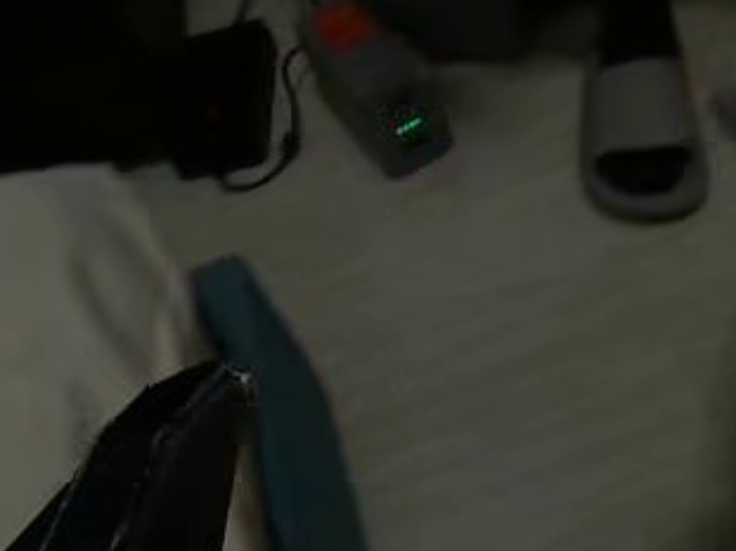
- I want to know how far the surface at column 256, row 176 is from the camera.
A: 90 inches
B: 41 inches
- B
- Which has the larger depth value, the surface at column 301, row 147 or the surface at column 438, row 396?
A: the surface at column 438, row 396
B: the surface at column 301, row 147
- B
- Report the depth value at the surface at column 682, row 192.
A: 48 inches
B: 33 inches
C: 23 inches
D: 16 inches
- B
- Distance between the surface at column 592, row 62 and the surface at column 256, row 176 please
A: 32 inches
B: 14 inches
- B
